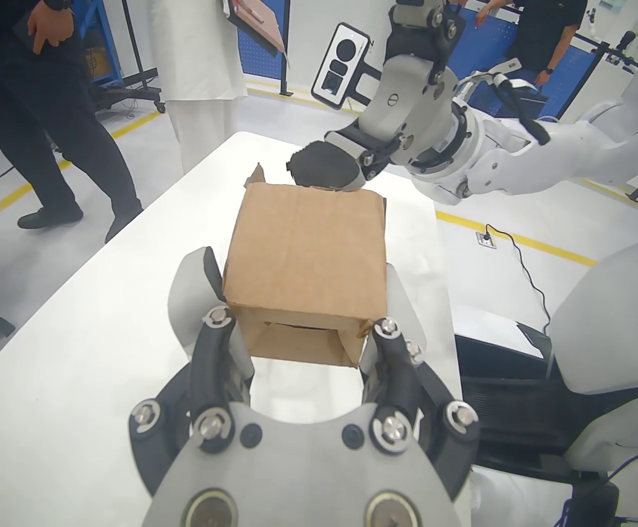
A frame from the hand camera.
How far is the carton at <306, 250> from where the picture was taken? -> 4.4 in.
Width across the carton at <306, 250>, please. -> 2.8 in.
